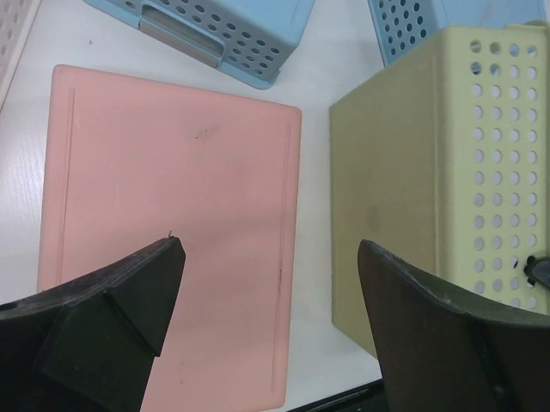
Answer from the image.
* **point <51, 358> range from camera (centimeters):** 6.7
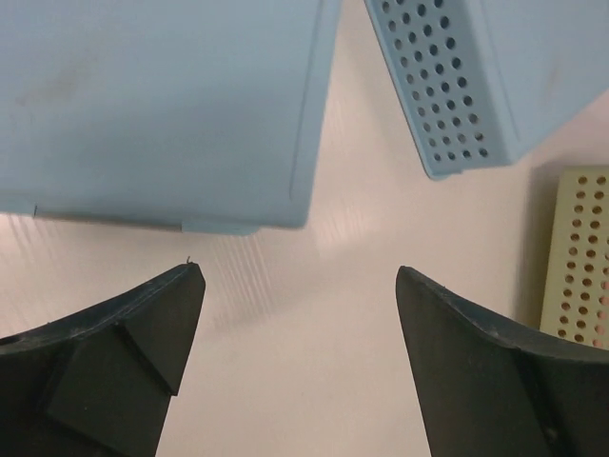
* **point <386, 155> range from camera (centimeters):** 32.2
